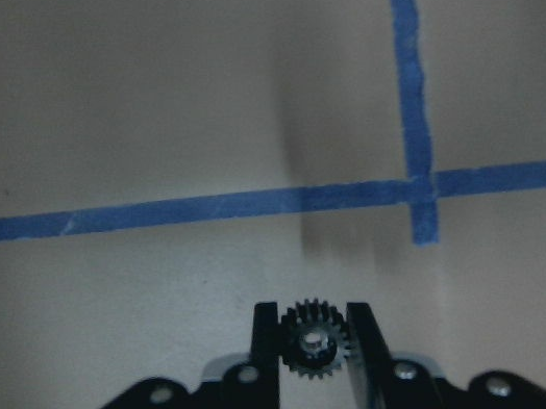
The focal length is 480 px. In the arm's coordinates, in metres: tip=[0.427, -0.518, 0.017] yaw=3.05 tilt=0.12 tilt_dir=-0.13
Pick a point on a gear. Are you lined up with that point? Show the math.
Gear: pixel (315, 338)
Going straight down, the gripper lands at: (311, 333)
Error right in the image ~ 0.001 m
Error up in the image ~ -0.006 m
Image right, in the arm's axes = (cos(yaw), sin(yaw)) = (cos(3.05), sin(3.05)) = (-0.996, 0.091)
Image up, in the arm's axes = (-sin(yaw), cos(yaw)) = (-0.091, -0.996)
Move = error right * image right + error up * image up = 0.001 * (-0.996, 0.091) + (-0.006) * (-0.091, -0.996) = (0.000, 0.006) m
New position = tip + move = (0.427, -0.518) + (0.000, 0.006) = (0.427, -0.512) m
Length of the move = sqrt(0.000**2 + 0.006**2) = 0.006 m
Lined up (within 0.02 m)? 0.006 < 0.02, so yes
